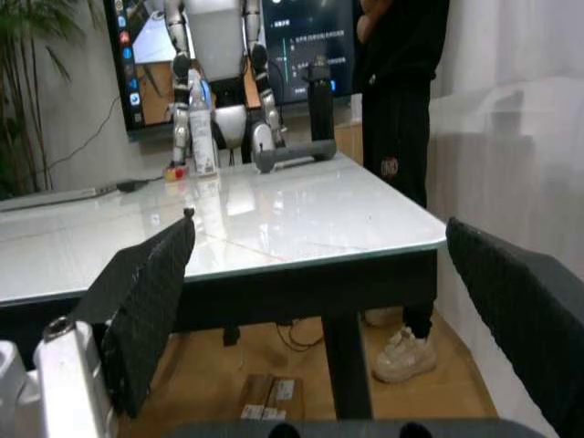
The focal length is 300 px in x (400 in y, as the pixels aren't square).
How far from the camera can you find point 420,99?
1.144 metres

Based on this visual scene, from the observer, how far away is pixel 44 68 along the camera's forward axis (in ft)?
8.092

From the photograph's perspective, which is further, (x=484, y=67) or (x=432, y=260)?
(x=484, y=67)

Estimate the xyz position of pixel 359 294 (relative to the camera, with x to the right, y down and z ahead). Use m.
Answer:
(0.061, 0.051, 0.265)

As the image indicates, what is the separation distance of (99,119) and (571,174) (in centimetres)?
306.3

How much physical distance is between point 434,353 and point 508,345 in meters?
1.381

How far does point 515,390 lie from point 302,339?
92.4 cm

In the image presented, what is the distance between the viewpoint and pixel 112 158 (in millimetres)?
2634

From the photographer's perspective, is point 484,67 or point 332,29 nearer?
point 484,67

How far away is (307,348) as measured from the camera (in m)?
1.523

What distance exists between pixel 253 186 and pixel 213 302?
0.355 meters

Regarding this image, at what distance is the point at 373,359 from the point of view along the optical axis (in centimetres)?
136.8

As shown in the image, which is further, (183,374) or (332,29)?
(332,29)

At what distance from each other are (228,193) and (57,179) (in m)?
2.892

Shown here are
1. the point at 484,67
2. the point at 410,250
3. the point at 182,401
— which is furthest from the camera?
the point at 182,401

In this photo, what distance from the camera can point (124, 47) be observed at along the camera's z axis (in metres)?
2.376

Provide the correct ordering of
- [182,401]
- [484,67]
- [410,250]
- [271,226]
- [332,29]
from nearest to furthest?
[410,250], [271,226], [484,67], [182,401], [332,29]

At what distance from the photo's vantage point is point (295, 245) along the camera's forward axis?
284mm

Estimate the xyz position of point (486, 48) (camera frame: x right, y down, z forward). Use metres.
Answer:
(0.707, -0.460, 1.058)

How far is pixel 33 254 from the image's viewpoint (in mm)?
385

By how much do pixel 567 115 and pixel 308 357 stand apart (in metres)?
1.182

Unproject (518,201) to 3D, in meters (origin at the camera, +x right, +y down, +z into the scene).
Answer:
(0.747, -0.043, 0.959)

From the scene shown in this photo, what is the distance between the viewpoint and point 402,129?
114.4 cm
